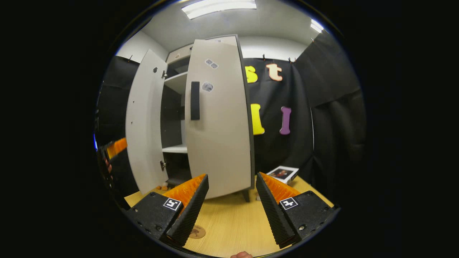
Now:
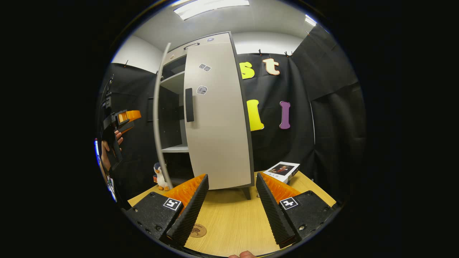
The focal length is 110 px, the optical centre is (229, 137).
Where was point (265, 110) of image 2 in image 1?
[266, 116]
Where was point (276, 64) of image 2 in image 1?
[279, 70]
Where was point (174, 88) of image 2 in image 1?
[177, 88]
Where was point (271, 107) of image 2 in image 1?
[272, 113]
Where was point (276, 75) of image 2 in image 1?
[278, 80]
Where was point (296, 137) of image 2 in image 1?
[295, 143]
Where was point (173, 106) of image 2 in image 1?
[175, 106]
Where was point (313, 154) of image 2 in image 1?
[311, 160]
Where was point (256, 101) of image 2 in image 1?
[258, 106]
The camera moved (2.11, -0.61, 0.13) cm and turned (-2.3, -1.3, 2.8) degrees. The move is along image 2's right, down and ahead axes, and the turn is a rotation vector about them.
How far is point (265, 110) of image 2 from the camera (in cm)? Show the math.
In image 1: (266, 116)
Lens distortion: too large to triangulate
Depth ≈ 83.5 cm
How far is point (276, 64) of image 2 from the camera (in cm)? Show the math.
In image 1: (279, 70)
Lens distortion: too large to triangulate
Depth ≈ 74.4 cm
